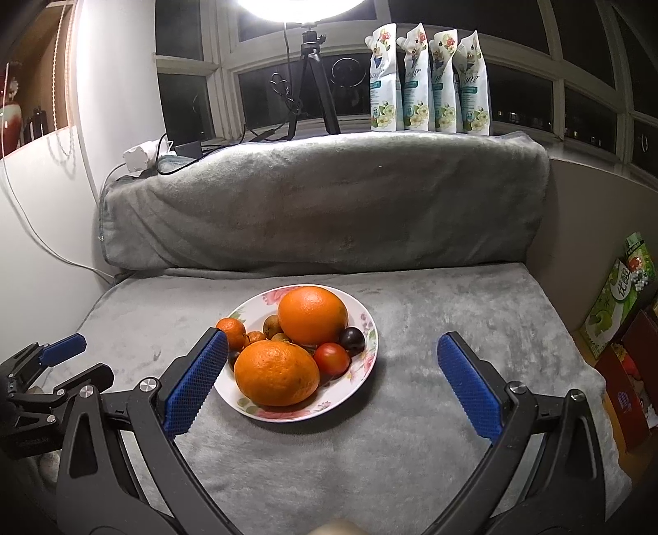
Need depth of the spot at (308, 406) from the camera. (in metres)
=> ~0.190 m.
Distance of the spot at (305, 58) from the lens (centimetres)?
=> ~31.8 cm.
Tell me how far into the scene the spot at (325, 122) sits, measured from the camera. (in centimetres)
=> ~35.7 cm.
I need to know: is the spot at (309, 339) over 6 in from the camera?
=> Yes.
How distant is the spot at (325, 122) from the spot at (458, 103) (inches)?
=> ~10.5 in.
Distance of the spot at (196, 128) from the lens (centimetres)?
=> ~87.1 cm.
